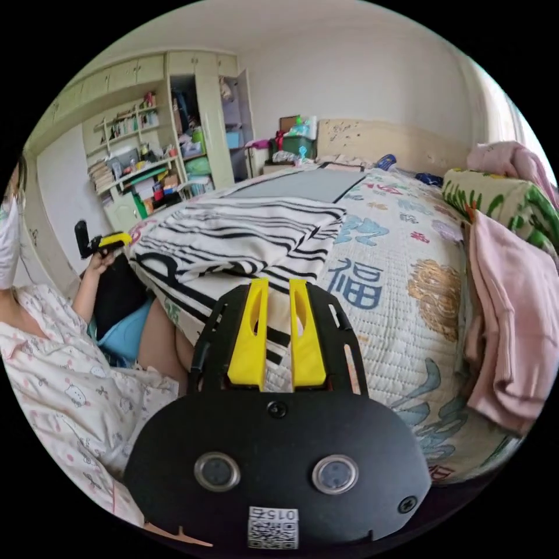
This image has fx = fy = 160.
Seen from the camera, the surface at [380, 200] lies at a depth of 0.58 metres.
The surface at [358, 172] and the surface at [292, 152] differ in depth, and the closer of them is the surface at [358, 172].
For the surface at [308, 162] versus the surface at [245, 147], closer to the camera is the surface at [308, 162].
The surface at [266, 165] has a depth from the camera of 2.33 metres.
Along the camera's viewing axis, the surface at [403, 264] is 0.28 metres out.
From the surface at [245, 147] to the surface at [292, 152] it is 1.03 metres.
